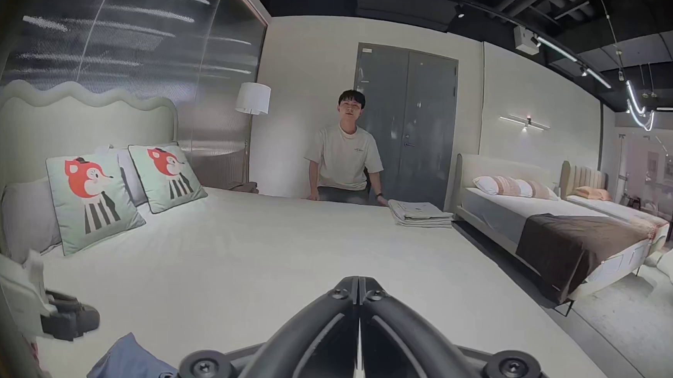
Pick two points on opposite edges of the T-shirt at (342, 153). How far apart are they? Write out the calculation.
True size ≈ 50.7 cm
Edge pixels: (328, 127), (361, 189)
Size in pixels = √((361 - 328)² + (189 - 127)²) = 70 px
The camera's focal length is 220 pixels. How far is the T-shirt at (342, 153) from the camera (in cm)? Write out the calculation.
Depth = focal length · true size / size in pixels = 220 · 50.7 / 70 = 159.3 cm
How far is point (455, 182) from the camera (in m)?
2.920
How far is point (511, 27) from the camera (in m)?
2.607
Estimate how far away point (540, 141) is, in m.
2.899
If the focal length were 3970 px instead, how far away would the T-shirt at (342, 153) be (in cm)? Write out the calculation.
Depth = focal length · true size / size in pixels = 3970 · 50.7 / 70 = 2875.4 cm
